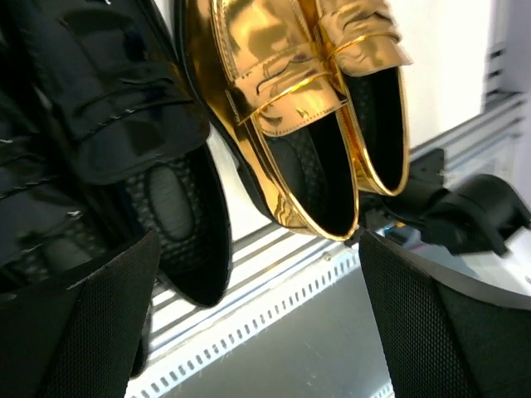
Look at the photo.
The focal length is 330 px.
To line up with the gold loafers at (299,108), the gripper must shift right.
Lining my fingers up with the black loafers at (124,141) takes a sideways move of 7.4 centimetres to the left.
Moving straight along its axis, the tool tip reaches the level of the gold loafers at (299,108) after 12.3 centimetres.
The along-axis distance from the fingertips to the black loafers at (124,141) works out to 5.8 centimetres.
